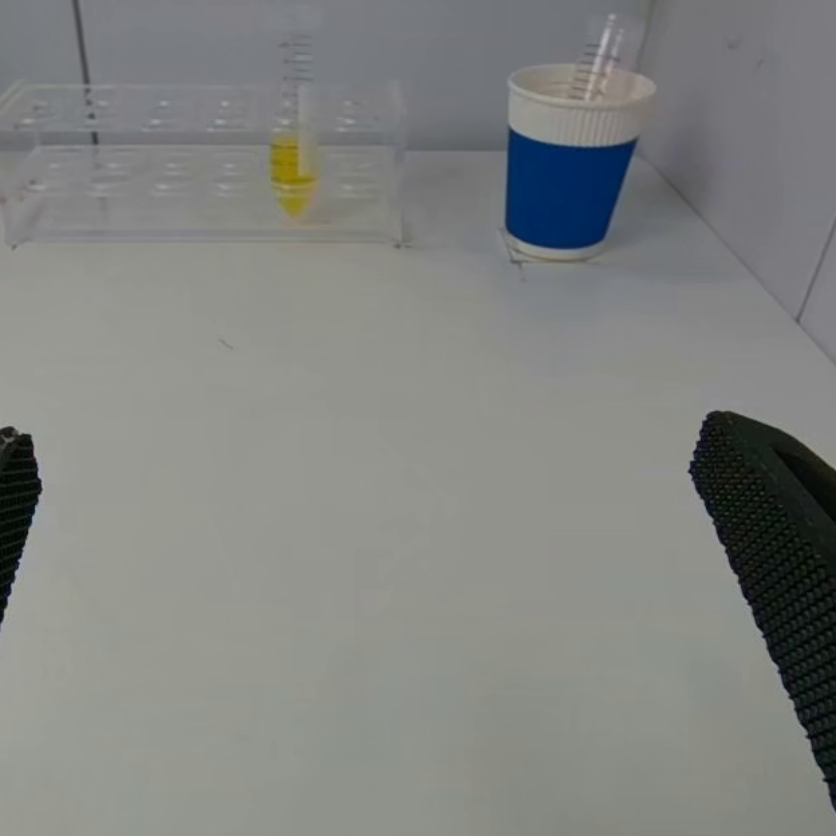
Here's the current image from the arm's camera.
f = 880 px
The blue-banded paper cup sits toward which compass direction, west or east, if this photo was taken with the camera level and looking south?
west
To slide the blue-banded paper cup away from the almost emptied test tube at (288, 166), which way do I push it, left or right, from the camera's view?
right
